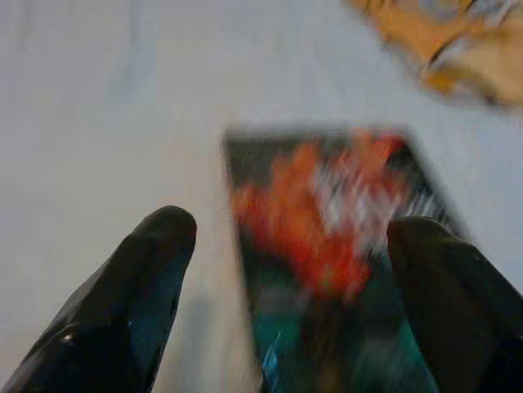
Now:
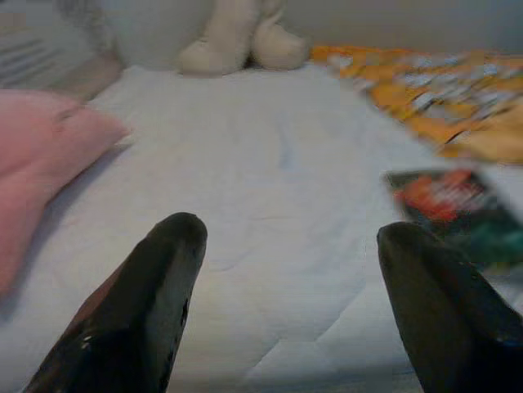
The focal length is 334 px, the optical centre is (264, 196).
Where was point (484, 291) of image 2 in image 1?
on the gripper
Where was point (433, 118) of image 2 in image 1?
[412, 7]
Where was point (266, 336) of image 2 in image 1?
out of view
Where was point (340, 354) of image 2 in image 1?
out of view
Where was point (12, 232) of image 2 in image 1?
out of view
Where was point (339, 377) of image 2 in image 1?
out of view
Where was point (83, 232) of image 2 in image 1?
out of view
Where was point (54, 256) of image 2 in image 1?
out of view
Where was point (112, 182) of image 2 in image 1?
out of view
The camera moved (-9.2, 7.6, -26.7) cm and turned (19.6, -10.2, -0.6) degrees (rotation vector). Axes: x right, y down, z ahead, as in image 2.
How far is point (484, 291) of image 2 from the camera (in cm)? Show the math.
Same point in image 1: it moves with the camera, so can't triangulate
Depth ≈ 6.4 cm
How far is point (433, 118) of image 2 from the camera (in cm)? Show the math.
Same point in image 1: (412, 7)
Lens distortion: small
With the camera's turn undone = (412, 7) rotated by (-19.6, 10.2, 0.6) degrees = (467, 129)
Disparity in x = 467 − 433 = 34 px
Pixels from centre = 467 − 264 = 203 px
Depth = (focal length × move right − pixels from centre × move ahead) / disparity = (334 × (-9.2) − 203 × (-26.7)) / 34 = (-3072.8 − (-5420.1)) / 34 = 2347.3 / 34 = 69.0 cm
